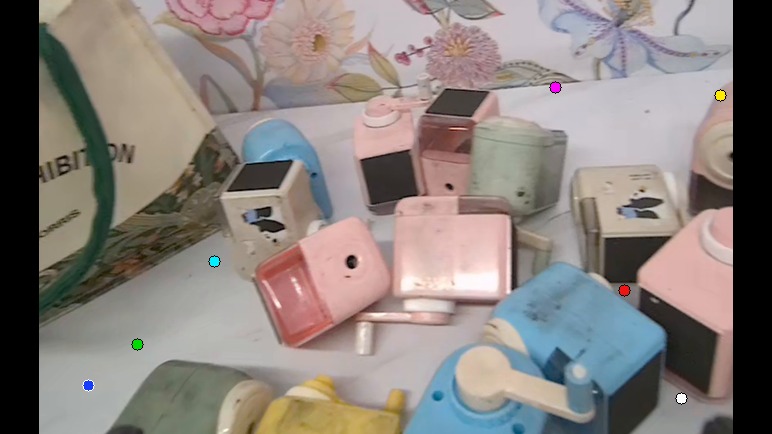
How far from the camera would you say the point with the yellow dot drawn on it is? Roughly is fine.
Approximately 377 millimeters.
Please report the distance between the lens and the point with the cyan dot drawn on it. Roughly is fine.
Approximately 497 millimeters.
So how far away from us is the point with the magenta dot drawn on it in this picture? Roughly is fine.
Approximately 592 millimeters.
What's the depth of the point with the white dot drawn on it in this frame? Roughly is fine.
Approximately 304 millimeters.
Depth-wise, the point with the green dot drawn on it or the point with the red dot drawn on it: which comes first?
The point with the red dot drawn on it.
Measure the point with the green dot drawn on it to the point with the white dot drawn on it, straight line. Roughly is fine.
Approximately 375 millimeters.
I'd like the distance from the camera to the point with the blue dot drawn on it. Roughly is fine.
Approximately 419 millimeters.
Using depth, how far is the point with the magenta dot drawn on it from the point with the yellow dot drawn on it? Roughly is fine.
Approximately 228 millimeters.
